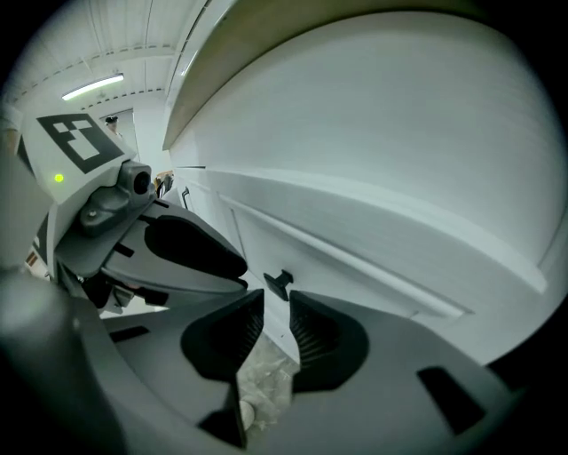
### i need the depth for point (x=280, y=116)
2.5 in.

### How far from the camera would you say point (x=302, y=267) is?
4.1 in.

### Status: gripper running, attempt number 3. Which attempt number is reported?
Attempt 3.

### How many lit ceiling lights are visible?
One.

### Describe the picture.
A fisheye view past a gripper's jaws shows white cabinetry with a dark knob, with another gripper bearing a square marker on the left.

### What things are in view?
Grey and black gripper jaws, a second gripper with a black and white marker, white cabinet fronts with a dark knob, and a ceiling light.

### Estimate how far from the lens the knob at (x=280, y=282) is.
5.3 in.

